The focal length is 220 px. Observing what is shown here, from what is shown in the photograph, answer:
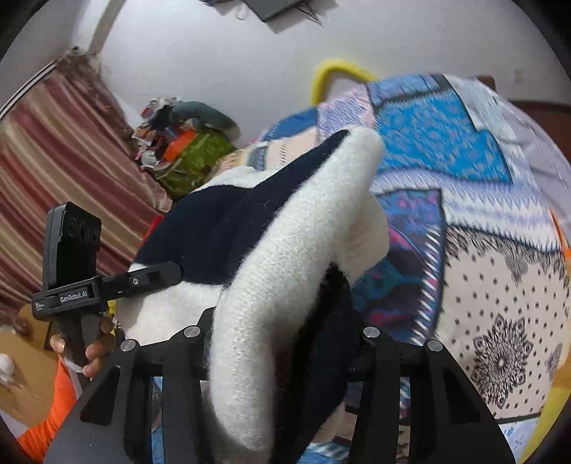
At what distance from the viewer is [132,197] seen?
1.502m

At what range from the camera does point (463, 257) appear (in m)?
0.172

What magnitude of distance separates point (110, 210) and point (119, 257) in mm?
381

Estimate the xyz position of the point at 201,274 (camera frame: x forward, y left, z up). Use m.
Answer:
(0.139, 0.052, -0.025)

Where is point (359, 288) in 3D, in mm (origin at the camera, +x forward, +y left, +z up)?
(212, -83, -53)

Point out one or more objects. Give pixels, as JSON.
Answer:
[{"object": "bedspread", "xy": [500, 285]}, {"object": "striped curtain", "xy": [53, 160]}]

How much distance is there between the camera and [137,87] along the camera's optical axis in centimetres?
132.6

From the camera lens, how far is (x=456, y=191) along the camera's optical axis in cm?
22.6

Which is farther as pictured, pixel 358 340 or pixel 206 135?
pixel 206 135

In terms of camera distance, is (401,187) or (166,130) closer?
(401,187)

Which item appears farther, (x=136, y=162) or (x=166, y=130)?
(x=136, y=162)

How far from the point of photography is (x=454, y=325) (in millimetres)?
150

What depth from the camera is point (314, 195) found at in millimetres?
72

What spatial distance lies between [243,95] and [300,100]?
409mm

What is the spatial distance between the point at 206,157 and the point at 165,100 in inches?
24.42

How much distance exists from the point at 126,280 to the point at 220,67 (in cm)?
158.6

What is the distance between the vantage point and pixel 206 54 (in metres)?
1.054

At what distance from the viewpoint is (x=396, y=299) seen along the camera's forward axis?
0.610ft
